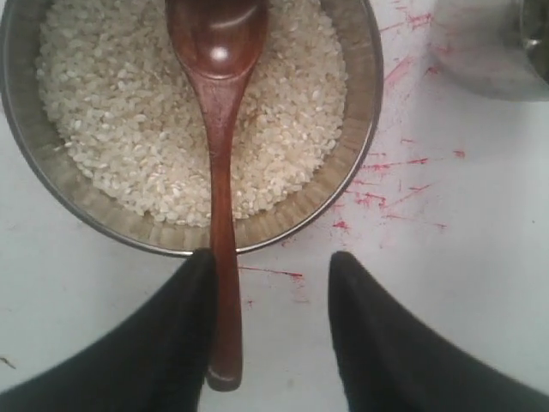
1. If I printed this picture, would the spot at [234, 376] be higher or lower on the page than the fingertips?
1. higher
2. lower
2. lower
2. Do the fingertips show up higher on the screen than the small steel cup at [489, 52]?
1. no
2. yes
1. no
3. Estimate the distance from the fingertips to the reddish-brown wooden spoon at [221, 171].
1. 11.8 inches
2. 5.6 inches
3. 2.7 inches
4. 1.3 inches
3. 2.7 inches
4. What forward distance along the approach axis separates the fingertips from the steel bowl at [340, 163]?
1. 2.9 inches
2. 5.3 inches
1. 2.9 inches
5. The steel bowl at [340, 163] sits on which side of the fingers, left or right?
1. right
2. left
1. right
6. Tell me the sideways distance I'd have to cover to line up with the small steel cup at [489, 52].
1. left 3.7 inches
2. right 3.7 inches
2. right 3.7 inches
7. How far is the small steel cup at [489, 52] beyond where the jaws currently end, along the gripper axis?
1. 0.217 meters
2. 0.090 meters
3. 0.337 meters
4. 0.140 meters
2. 0.090 meters
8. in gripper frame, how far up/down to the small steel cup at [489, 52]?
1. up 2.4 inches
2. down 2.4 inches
1. up 2.4 inches
